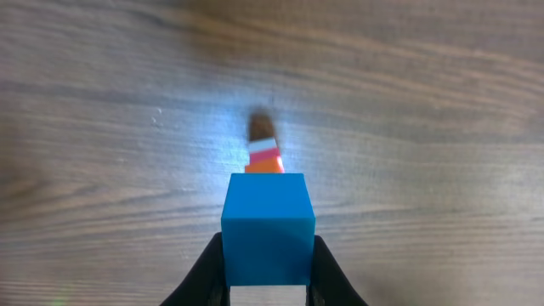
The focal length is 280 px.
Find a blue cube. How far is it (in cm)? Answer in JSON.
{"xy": [269, 218], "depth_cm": 7.3}
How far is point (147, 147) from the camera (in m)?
0.258
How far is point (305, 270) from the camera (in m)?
0.078
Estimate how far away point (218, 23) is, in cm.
23.0
